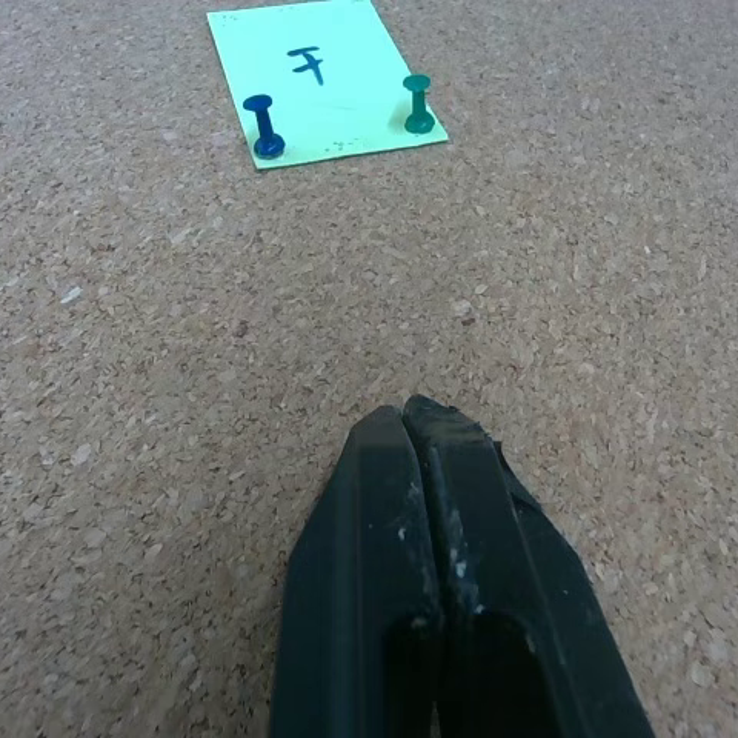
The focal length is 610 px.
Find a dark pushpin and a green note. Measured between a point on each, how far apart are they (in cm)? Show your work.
Dark pushpin: at (269, 145), depth ≈ 14.5 cm
Green note: at (331, 68), depth ≈ 17.0 cm
Difference across the image ≈ 3.4 cm
Depth difference = 17.0 − 14.5 = 2.5 cm
Distance = √(difference across the image² + depth difference²) = √(3.4² + 2.5²) = 4.2 cm
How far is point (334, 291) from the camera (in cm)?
12.4
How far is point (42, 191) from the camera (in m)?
0.136
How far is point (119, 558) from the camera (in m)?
0.092
